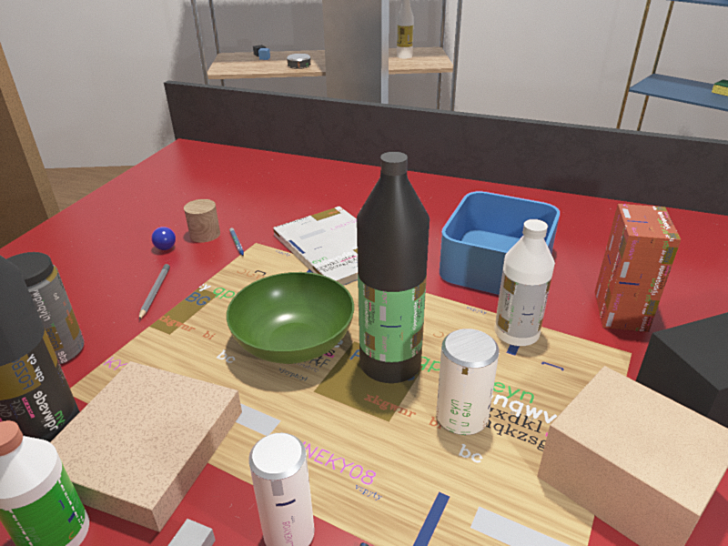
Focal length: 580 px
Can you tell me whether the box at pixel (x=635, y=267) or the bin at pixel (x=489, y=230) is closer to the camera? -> box
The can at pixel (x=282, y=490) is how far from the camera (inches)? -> 20.9
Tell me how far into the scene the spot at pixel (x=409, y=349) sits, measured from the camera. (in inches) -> 30.3
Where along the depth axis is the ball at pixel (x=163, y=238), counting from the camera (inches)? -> 41.6
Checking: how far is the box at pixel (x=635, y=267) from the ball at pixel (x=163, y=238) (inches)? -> 30.8
